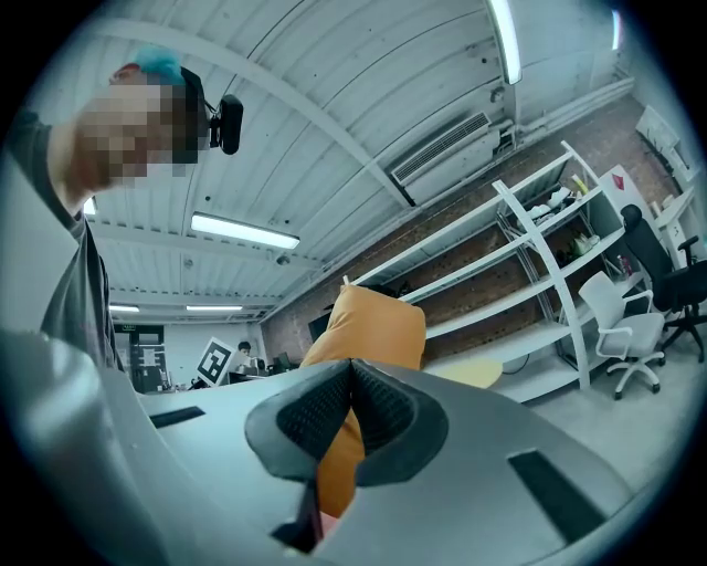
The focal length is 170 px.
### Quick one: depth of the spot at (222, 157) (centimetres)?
109.5 cm

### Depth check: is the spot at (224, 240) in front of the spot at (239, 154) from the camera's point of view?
no

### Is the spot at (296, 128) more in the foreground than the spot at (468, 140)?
yes

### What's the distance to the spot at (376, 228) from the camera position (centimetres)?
288.7 cm

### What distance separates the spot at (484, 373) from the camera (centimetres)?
81.9 cm

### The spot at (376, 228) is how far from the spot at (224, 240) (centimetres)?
243.2 cm

